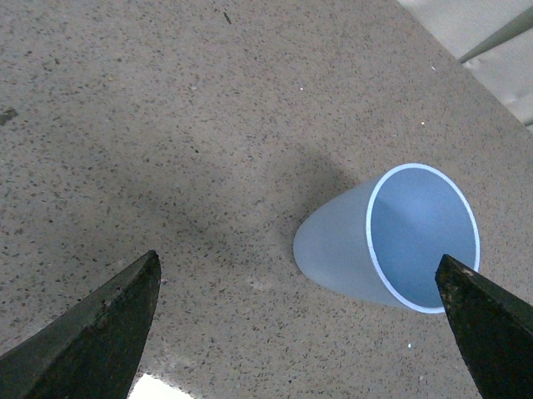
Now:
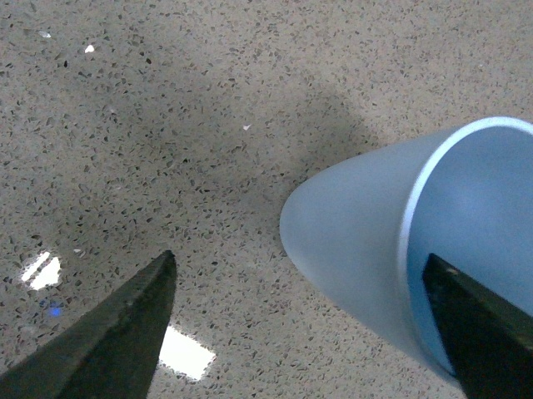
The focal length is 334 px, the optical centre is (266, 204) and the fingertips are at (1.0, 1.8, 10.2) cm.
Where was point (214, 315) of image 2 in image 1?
[255, 320]
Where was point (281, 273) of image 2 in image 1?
[298, 286]
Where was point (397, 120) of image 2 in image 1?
[367, 169]
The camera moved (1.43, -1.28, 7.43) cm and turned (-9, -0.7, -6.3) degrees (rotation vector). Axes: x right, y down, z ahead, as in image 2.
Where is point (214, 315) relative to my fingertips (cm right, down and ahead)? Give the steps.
Match in image 1: (255, 320)
Lens distortion: small
Corrected for the turn = (255, 320) rotated by (9, 0.7, 6.3) degrees = (250, 262)
Disparity in y = 262 - 315 = -53 px
Pixels from centre = 262 - 204 = 58 px
Depth = (focal length · move down - pixels from centre · move ahead) / disparity = (334 · (-1.28) - 58 · 7.43) / (-53) = (-427.52 - 430.94) / (-53) = -858.46 / (-53) = 16.2 cm
Right of the camera = (x - centre x) · depth / focal length = (214 - 266) · 16.2 / 334 = -2.5 cm
Down from the camera = (y - centre y) · depth / focal length = (315 - 204) · 16.2 / 334 = 5.4 cm
From the fingertips = (right, down, depth) - fingertips = (-2.5, 5.4, 16.2) - (1.0, 1.8, 10.2) = (-3.5, 3.6, 6.0) cm
Between the fingers? no
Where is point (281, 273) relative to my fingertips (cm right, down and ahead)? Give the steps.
Match in image 1: (298, 286)
Lens distortion: small
Corrected for the turn = (298, 286) rotated by (9, 0.7, 6.3) degrees = (295, 235)
Disparity in y = 235 - 273 = -38 px
Pixels from centre = 235 - 204 = 31 px
Depth = (focal length · move down - pixels from centre · move ahead) / disparity = (334 · (-1.28) - 31 · 7.43) / (-38) = (-427.52 - 230.33) / (-38) = -657.85 / (-38) = 17.3 cm
Right of the camera = (x - centre x) · depth / focal length = (281 - 266) · 17.3 / 334 = 0.8 cm
Down from the camera = (y - centre y) · depth / focal length = (273 - 204) · 17.3 / 334 = 3.6 cm
From the fingertips = (right, down, depth) - fingertips = (0.8, 3.6, 17.3) - (1.0, 1.8, 10.2) = (-0.2, 1.8, 7.1) cm
Between the fingers? no
